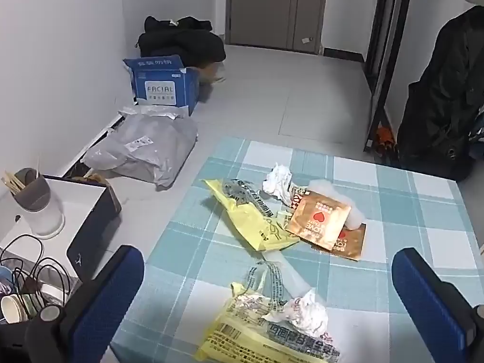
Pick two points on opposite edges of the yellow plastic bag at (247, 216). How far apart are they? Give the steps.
Physical size ≈ 3.4 cm
Opposite edges: (237, 229), (255, 206)
Size in pixels = √((255 − 237)² + (229 − 206)²) = 29 px
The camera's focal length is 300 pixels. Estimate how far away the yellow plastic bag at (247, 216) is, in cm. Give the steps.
Depth = focal length × physical size / size in pixels = 300 × 3.4 / 29 = 35.2 cm
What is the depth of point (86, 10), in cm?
84.3
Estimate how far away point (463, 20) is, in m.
0.482
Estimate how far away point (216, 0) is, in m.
2.255
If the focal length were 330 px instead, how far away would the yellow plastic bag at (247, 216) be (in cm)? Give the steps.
Depth = focal length × physical size / size in pixels = 330 × 3.4 / 29 = 38.7 cm
